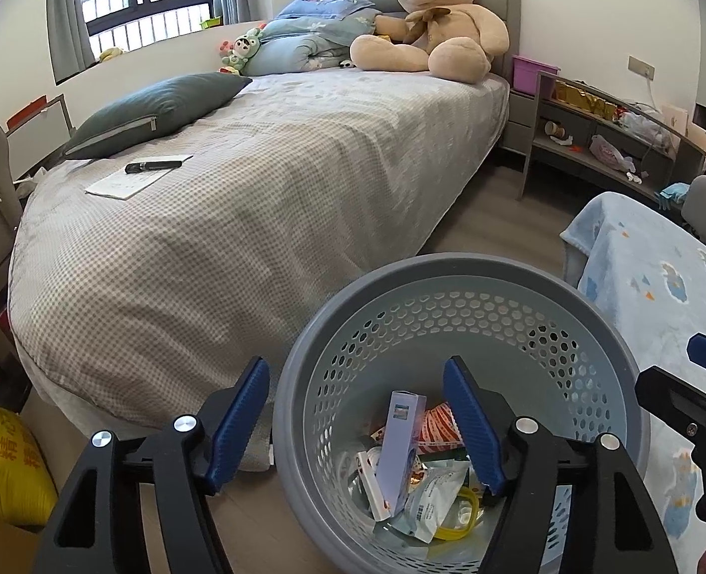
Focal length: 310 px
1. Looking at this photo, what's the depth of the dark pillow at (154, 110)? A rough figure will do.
419 millimeters
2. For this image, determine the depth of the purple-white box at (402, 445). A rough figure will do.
301 millimeters
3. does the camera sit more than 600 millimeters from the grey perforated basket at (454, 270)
no
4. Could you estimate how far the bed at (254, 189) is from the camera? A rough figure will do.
336 millimeters
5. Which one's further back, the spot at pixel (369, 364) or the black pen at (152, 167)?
the black pen at (152, 167)
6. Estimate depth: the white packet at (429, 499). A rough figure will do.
277 millimeters
